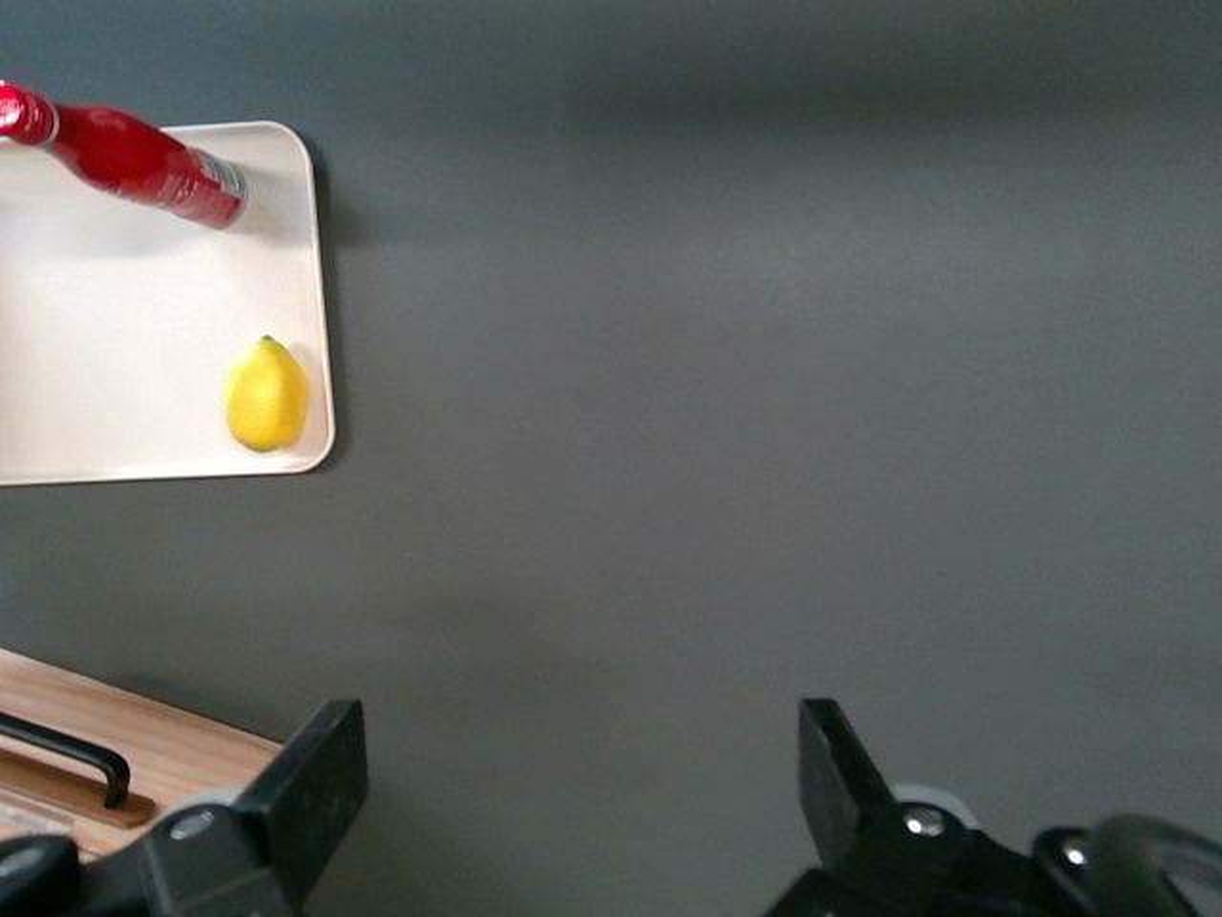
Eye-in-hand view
Estimate the distance between the camera and the lemon at pixel (264,386). Roughly is fine.
Answer: 0.53m from the camera.
So how long's the lemon at pixel (264,386)? Roughly is fine.
Answer: That's around 0.08m.
